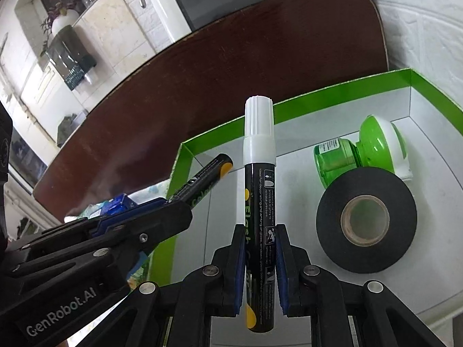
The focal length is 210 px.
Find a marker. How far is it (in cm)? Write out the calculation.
Position in the image: (258, 147)
Edges: (245, 214), (274, 214)
Size in the image = 274 − 245 = 29 px
True size ≈ 1.5 cm
Depth = focal length × true size / size in the image = 210 × 1.5 / 29 = 10.9 cm
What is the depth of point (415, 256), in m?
0.124
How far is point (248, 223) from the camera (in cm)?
10.7
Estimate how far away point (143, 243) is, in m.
0.089
